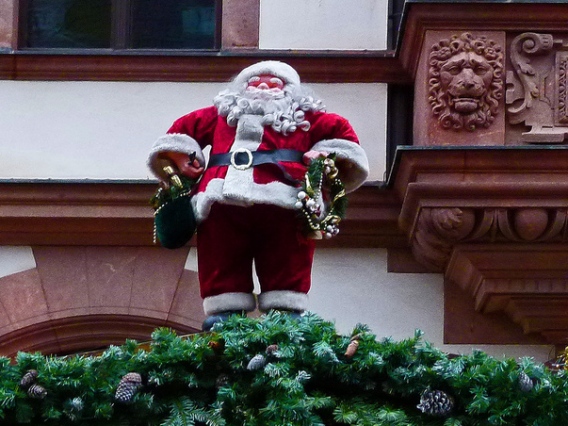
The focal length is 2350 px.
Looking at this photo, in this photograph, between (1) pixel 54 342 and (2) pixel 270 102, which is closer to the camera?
(2) pixel 270 102

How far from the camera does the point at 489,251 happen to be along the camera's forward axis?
39.4 ft

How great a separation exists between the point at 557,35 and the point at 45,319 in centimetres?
308

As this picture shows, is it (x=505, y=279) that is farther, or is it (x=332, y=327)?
(x=505, y=279)

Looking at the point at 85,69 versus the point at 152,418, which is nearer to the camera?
the point at 152,418

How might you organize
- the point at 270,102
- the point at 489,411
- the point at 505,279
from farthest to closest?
the point at 505,279
the point at 270,102
the point at 489,411

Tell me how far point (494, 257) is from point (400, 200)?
66 cm

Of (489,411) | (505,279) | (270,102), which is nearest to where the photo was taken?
(489,411)

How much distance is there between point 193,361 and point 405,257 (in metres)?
5.44

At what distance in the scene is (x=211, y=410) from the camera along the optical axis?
722cm

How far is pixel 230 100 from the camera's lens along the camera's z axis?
905cm

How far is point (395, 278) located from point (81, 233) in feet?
5.53

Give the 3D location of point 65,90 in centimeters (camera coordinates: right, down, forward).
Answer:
(-119, -67, 1283)

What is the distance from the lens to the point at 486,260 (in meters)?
12.0

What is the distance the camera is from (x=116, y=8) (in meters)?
13.3

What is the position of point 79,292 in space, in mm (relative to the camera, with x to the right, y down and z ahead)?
(-1084, 421, 12535)

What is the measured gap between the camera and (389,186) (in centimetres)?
1243

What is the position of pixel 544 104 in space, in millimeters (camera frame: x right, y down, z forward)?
(1333, -555, 11995)

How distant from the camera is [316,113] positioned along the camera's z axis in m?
9.08

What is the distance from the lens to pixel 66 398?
7.13m

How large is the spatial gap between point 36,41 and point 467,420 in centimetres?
658

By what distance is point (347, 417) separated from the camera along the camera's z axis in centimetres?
712

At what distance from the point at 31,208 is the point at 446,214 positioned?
7.43ft
